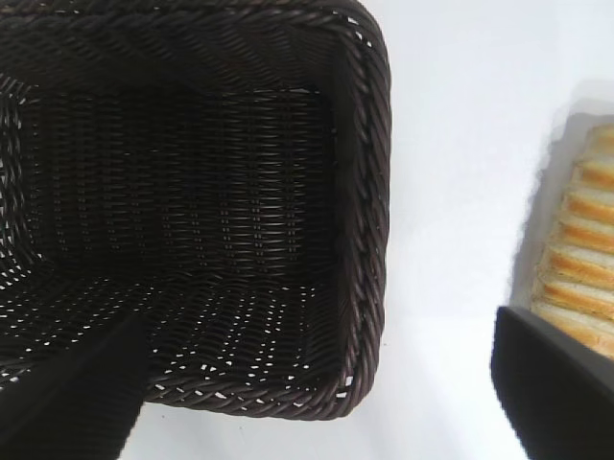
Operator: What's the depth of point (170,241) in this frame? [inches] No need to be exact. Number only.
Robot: 12
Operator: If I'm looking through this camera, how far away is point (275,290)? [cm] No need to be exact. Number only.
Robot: 31
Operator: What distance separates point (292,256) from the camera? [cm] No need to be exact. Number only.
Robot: 31
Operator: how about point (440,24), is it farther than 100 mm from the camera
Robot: Yes.
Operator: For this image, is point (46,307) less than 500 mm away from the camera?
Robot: Yes.
